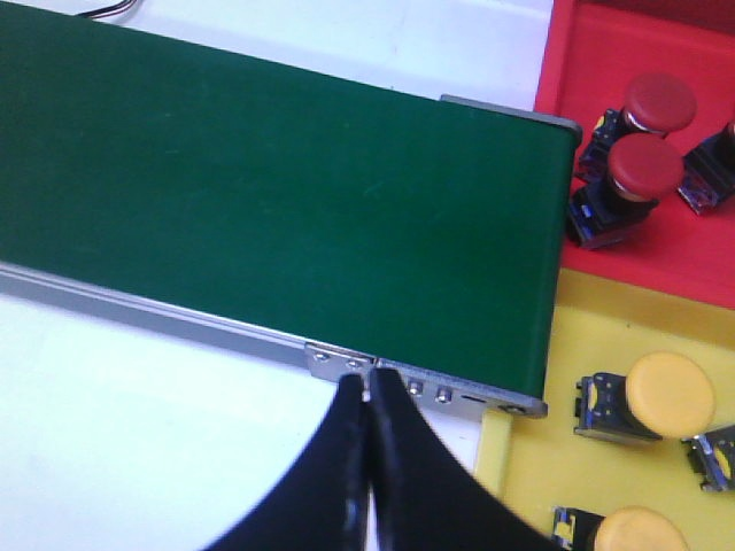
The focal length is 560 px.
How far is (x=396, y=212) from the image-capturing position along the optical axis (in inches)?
11.19

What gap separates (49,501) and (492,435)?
229 millimetres

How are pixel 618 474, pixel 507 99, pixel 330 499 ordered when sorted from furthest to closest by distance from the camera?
pixel 507 99, pixel 618 474, pixel 330 499

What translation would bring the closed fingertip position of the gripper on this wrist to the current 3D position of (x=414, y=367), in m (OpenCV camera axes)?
(0.020, 0.016, 0.139)

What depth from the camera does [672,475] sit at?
0.306 m

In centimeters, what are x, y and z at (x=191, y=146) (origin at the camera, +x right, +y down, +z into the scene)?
(-9.0, -6.0, 29.5)

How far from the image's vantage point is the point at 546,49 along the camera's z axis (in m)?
0.376

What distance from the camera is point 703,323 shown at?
1.057 ft

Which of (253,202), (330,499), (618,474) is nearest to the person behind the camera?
(330,499)

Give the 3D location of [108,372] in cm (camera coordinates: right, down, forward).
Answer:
(-14.4, 6.2, 32.0)

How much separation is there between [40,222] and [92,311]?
74mm

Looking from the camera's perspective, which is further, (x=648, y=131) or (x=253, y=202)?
(x=648, y=131)

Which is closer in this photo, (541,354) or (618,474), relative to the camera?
(541,354)

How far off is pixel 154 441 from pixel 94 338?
0.071m

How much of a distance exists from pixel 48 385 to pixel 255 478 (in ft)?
0.419

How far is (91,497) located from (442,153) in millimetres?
256

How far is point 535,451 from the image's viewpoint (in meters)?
0.308

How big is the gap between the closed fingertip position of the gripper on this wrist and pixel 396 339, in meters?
0.145

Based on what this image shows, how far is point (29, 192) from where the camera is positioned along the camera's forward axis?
0.283 m

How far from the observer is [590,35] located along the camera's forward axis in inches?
16.51

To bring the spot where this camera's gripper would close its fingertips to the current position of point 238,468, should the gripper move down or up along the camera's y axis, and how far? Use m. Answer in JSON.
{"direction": "down", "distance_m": 0.078}

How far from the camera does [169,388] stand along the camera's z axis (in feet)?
1.043

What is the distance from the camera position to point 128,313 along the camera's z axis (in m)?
0.331

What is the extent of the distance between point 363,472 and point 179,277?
208 millimetres

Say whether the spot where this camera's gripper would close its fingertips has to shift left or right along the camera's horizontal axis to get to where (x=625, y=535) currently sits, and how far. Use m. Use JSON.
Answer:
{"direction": "right", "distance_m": 0.100}

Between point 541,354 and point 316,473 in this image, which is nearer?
point 316,473

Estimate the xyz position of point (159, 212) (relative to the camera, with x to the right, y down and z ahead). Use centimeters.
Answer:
(-10.1, -2.4, 28.0)
